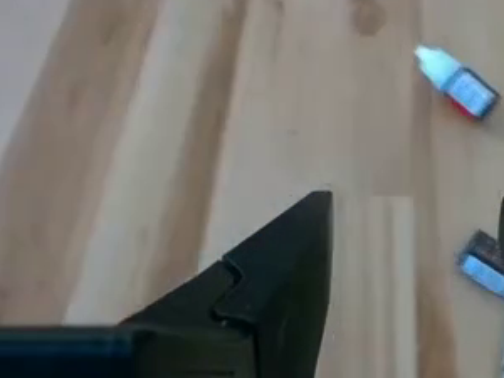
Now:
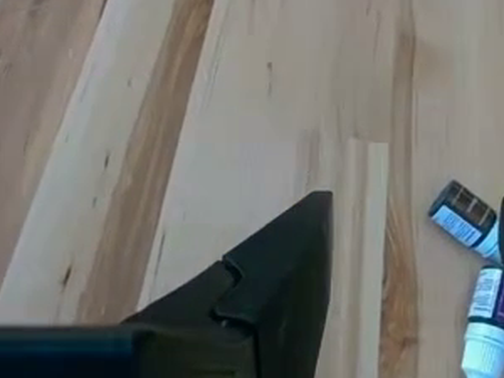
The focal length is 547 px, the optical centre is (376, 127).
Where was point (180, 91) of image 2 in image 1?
[209, 163]
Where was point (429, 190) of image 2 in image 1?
[455, 241]
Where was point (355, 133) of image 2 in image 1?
[378, 190]
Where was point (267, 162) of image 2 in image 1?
hidden
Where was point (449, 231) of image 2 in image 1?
[478, 280]
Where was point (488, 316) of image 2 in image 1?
out of view
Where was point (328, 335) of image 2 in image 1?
out of view
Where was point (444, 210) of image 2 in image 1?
[471, 260]
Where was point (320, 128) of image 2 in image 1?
[344, 187]
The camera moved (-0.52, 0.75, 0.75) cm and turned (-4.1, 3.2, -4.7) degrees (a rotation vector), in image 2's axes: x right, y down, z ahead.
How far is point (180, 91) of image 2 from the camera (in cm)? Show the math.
Same point in image 1: (209, 163)
Lens distortion: small
Without the rotation = (209, 163) rotated by (4.1, -3.2, 4.7) degrees = (174, 109)
Disparity in y = 109 - 91 = 18 px
Pixels from centre = 109 - 127 = -18 px
Depth = (focal length * move down - pixels from centre * move ahead) / disparity = (547 * 0.75 - (-18) * 0.75) / 18 = (410.25 - (-13.5)) / 18 = 423.75 / 18 = 23.5 cm
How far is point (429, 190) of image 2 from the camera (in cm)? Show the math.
Same point in image 1: (455, 241)
Lens distortion: small
Without the rotation = (455, 241) rotated by (4.1, -3.2, 4.7) degrees = (415, 205)
Disparity in y = 205 - 190 = 15 px
Pixels from centre = 205 - 127 = 78 px
Depth = (focal length * move down - pixels from centre * move ahead) / disparity = (547 * 0.75 - 78 * 0.75) / 15 = (410.25 - 58.5) / 15 = 351.75 / 15 = 23.4 cm
